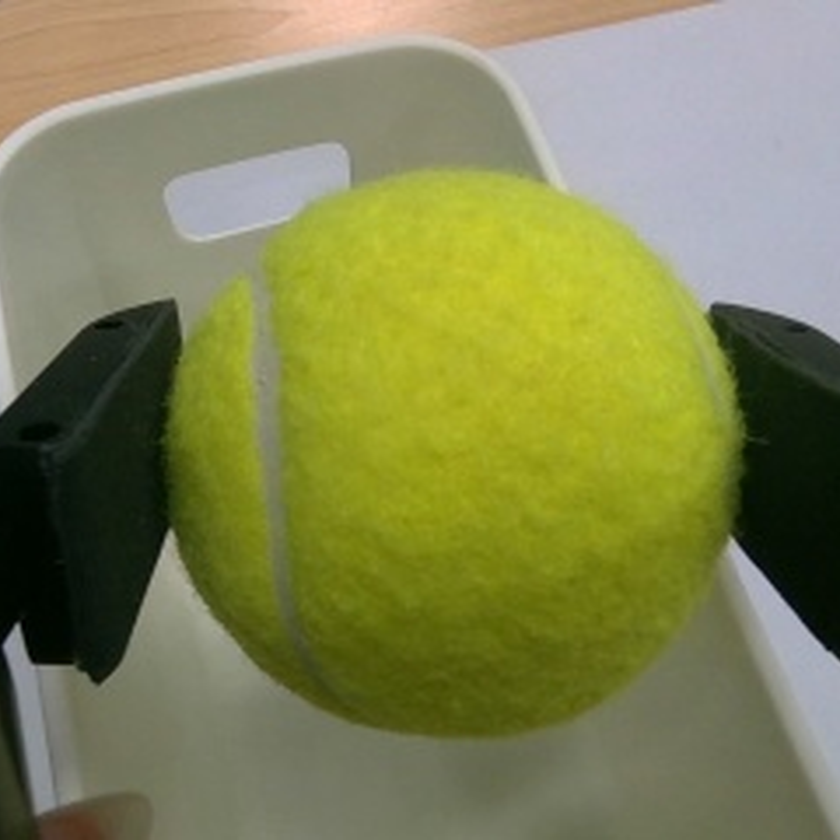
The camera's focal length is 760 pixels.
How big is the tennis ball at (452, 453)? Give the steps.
Actual size: about 6.9 cm
Opposite edges: (169, 453), (736, 453)
Apparent size = 736 - 169 = 567 px
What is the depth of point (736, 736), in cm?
11.2
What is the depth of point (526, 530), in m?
0.077
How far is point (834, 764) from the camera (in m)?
0.184
